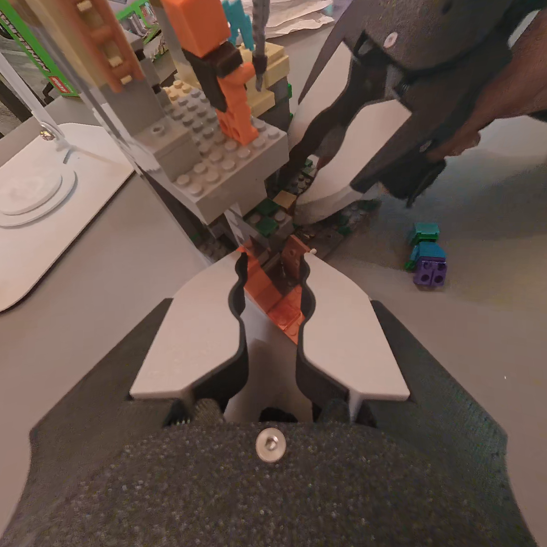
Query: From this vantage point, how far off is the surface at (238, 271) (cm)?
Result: It's 11.2 cm away.
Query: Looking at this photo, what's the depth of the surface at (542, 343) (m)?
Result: About 0.140 m.
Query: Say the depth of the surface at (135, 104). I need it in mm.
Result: Around 84 mm.
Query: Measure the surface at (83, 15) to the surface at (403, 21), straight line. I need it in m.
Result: 0.126 m or so.
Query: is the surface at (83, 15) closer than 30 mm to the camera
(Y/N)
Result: N.
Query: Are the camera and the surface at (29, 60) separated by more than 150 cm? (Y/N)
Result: Y.
